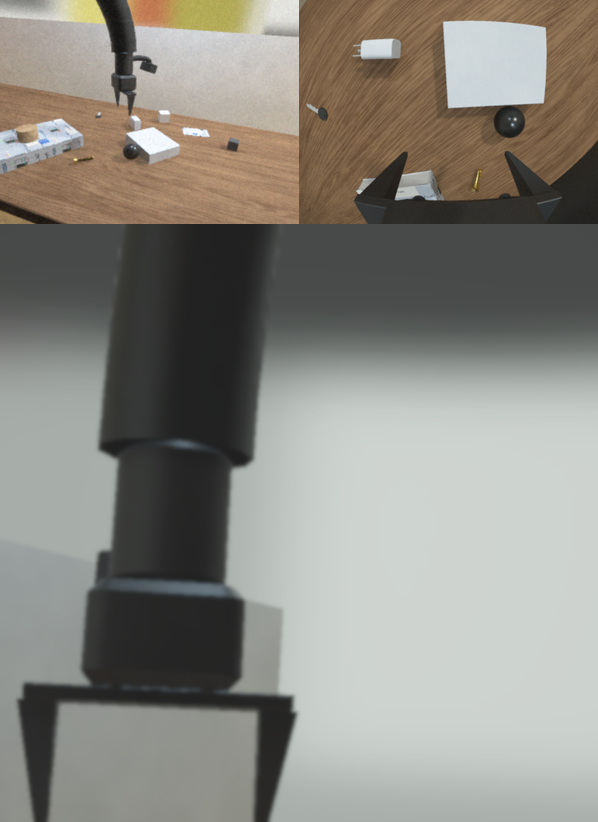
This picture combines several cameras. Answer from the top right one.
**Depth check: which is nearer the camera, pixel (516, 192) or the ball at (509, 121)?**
ball at (509, 121)

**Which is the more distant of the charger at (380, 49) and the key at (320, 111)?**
key

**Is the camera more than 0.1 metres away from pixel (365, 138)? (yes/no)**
yes

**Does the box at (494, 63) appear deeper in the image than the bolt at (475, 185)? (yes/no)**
no

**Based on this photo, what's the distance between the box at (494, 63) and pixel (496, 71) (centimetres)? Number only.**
0.9

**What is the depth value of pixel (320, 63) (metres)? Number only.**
0.187

